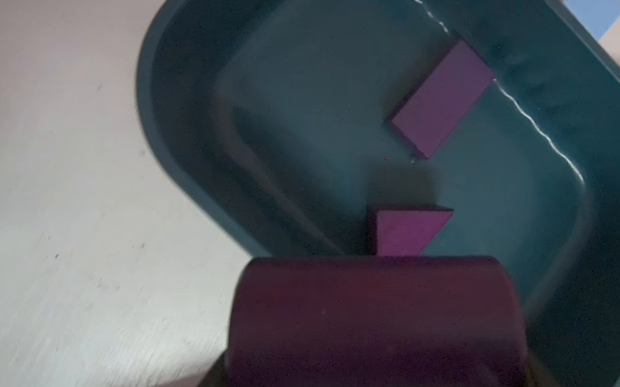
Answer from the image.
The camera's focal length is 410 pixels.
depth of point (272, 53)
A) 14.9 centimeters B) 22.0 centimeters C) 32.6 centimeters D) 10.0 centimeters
B
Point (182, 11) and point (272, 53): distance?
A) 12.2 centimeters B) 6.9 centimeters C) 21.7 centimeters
B
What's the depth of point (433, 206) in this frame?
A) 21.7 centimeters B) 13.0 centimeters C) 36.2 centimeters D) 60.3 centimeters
A
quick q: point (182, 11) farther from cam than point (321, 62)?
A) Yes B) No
B
